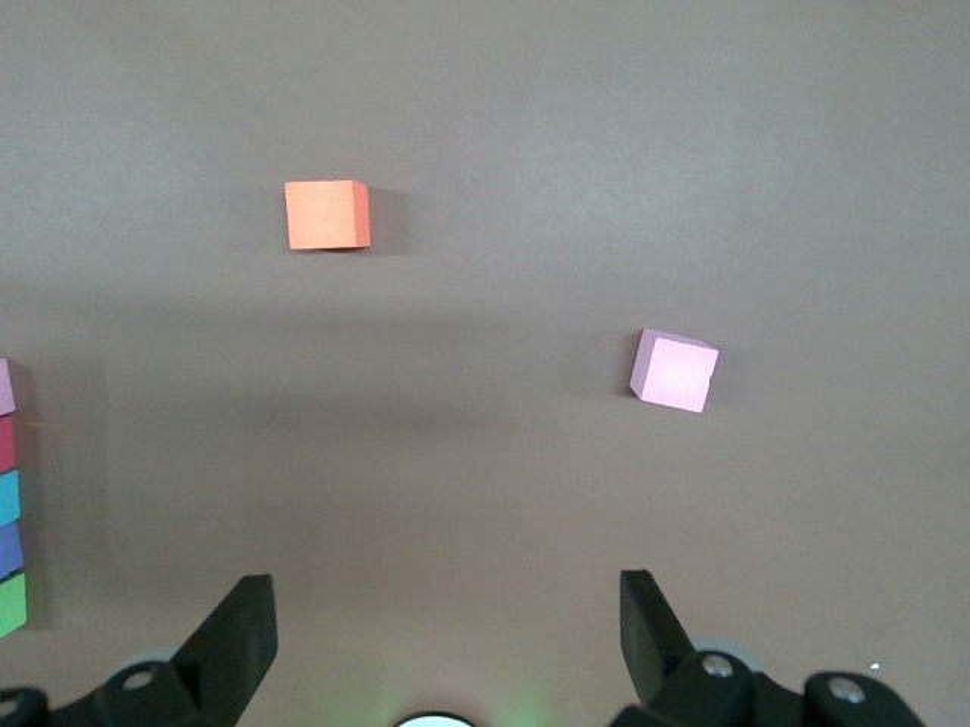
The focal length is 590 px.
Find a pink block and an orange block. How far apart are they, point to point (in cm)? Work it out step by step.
Pink block: at (675, 364), depth ~ 54.3 cm
Orange block: at (328, 212), depth ~ 52.9 cm
Difference in the image plane ~ 34.6 cm
Depth difference = 54.3 - 52.9 = 1.4 cm
Distance = sqrt(difference in the image plane**2 + depth difference**2) = sqrt(34.6**2 + 1.4**2) = 34.6 cm
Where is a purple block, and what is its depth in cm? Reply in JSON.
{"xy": [8, 408], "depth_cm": 63.8}
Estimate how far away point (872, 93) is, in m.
0.54
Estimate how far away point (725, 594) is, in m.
0.65
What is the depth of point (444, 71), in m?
0.56
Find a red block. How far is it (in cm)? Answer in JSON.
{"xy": [8, 458], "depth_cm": 65.0}
